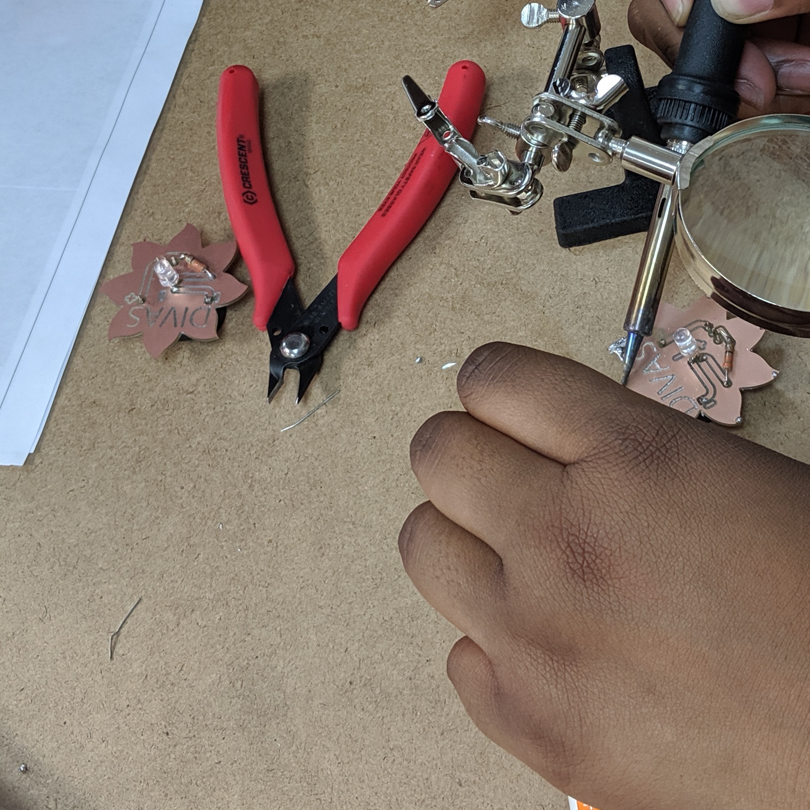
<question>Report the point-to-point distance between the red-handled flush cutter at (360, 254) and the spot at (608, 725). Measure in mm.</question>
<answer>~149mm.</answer>
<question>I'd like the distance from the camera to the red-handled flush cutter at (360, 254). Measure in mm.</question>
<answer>~419mm.</answer>
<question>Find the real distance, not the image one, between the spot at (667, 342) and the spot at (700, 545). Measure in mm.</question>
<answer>~80mm.</answer>
